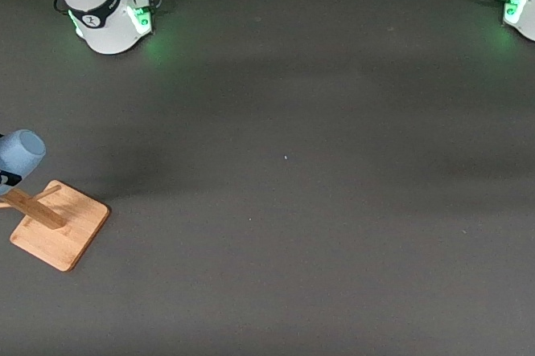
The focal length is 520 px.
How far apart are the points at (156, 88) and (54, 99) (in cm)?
24.1
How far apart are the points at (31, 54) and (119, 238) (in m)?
0.548
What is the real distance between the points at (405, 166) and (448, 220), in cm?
14.9
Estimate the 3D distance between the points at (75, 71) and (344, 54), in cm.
64.5
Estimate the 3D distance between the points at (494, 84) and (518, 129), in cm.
12.2
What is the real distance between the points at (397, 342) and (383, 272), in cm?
14.0
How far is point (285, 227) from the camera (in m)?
1.096
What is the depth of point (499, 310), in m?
1.017
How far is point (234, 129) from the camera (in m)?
1.182
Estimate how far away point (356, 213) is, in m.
1.102
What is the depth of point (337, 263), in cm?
106.6
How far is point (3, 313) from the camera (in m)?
1.054
